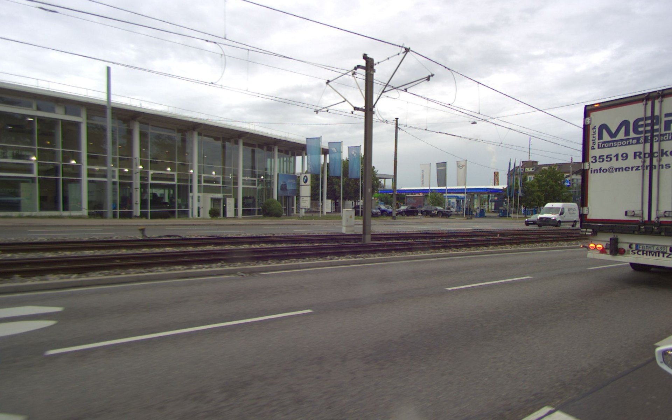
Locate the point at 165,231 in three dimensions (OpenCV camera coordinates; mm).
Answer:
(-8339, 876, 16587)

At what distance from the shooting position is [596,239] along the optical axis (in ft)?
24.8

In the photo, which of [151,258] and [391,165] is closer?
[151,258]

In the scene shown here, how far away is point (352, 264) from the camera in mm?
9503

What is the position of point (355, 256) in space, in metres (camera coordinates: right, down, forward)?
(0.50, 1.24, 10.13)

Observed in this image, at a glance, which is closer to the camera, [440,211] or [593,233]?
[593,233]

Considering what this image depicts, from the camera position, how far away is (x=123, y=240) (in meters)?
12.0

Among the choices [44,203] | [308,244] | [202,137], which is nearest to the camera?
[308,244]

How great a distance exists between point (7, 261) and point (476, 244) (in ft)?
49.9

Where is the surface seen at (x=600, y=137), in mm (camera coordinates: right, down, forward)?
(5697, -1580, 7511)

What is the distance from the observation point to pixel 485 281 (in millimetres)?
7466

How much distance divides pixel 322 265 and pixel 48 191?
26006 mm

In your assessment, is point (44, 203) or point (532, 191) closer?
point (44, 203)

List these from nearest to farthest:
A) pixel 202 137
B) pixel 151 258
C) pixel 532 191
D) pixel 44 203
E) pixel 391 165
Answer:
pixel 151 258
pixel 44 203
pixel 202 137
pixel 391 165
pixel 532 191

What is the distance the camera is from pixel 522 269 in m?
9.16

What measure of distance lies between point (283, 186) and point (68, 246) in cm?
3360

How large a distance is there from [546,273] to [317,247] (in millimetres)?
6721

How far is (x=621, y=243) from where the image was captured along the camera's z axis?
7.30 meters

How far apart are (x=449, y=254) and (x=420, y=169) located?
1785 inches

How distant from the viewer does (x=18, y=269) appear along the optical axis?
6.76 meters

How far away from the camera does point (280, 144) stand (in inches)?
1732

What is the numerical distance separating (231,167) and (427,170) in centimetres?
3120

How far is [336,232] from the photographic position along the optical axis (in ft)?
59.3
